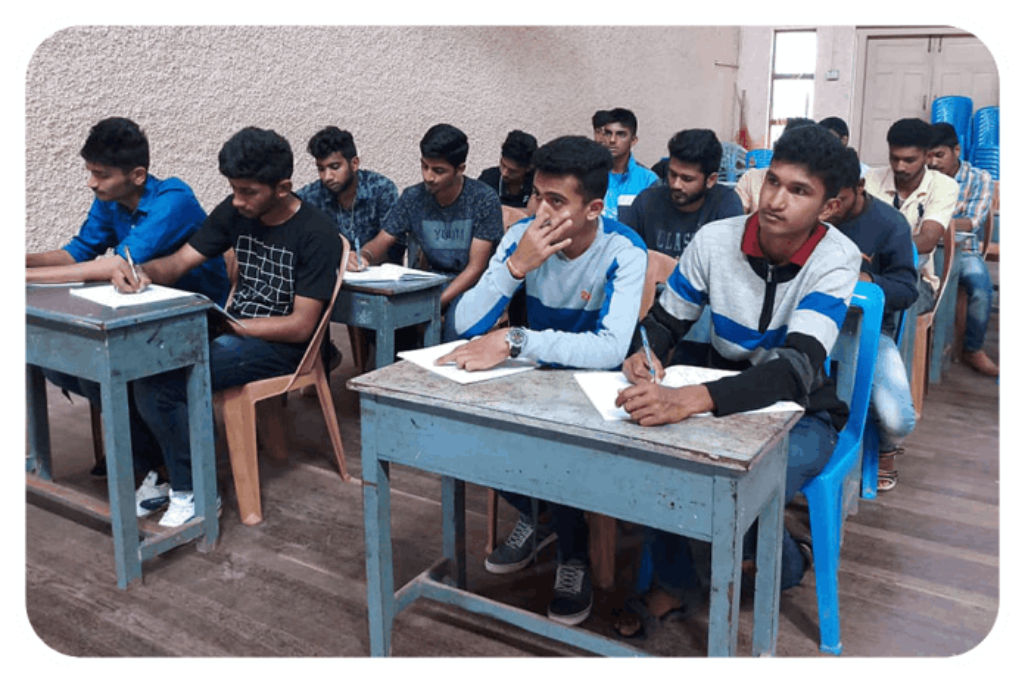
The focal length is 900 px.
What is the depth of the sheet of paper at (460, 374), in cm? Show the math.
Edges: (397, 354), (537, 367)
True size: about 26.8 cm
Apparent size = sqrt((537 - 397)^2 + (367 - 354)^2) = 141 px
Distance = focal length * true size / apparent size = 900 * 26.8 / 141 = 171.1 cm
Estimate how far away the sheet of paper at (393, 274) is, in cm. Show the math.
Edges: (344, 276), (432, 273)
True size: about 29.5 cm
Apparent size = sqrt((432 - 344)^2 + (276 - 273)^2) = 88 px
Distance = focal length * true size / apparent size = 900 * 29.5 / 88 = 301.7 cm
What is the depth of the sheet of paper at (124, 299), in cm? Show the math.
Edges: (73, 295), (193, 294)
True size: about 30.0 cm
Apparent size = sqrt((193 - 73)^2 + (295 - 294)^2) = 120 px
Distance = focal length * true size / apparent size = 900 * 30.0 / 120 = 225.0 cm
